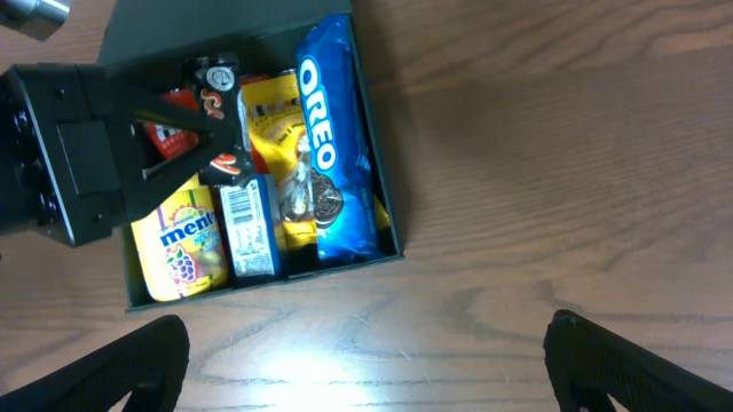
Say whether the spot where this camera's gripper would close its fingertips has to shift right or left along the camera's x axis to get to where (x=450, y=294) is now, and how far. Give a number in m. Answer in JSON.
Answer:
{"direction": "right", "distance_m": 0.074}

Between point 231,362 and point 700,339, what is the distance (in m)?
0.38

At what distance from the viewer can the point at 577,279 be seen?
30.5 cm

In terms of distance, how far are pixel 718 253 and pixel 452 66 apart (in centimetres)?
26.6

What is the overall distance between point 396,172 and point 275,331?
17.5cm

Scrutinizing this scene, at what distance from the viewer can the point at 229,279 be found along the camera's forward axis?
0.27 meters

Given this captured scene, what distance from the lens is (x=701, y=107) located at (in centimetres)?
31.1

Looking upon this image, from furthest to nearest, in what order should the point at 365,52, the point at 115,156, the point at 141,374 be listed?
the point at 365,52
the point at 115,156
the point at 141,374

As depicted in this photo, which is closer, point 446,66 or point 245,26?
point 245,26

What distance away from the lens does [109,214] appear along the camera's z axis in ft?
0.50

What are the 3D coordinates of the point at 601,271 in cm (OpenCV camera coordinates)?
(19.7, 5.6, 30.4)

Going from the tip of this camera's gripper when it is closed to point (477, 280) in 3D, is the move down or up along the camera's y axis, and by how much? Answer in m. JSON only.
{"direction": "down", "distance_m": 0.030}

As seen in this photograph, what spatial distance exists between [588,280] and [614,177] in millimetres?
90

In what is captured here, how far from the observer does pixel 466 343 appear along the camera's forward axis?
30.8cm

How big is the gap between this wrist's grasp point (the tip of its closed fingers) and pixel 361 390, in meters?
0.25

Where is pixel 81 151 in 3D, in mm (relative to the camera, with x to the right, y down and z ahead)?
(-107, -20, 140)

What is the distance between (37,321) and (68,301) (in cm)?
3.4

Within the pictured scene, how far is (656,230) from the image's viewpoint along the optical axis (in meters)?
0.30

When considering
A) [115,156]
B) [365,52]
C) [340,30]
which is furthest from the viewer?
[365,52]

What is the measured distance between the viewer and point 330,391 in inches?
12.34

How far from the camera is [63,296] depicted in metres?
0.34

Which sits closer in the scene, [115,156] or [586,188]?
[115,156]

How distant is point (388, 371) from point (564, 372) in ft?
0.82

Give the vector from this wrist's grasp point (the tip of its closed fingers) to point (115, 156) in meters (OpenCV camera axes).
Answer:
(-0.104, -0.055, 0.060)

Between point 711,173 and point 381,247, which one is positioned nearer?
point 381,247

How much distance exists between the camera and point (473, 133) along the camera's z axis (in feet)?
1.07

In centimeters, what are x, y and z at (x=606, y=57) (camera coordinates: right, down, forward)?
(21.4, -12.9, 32.3)
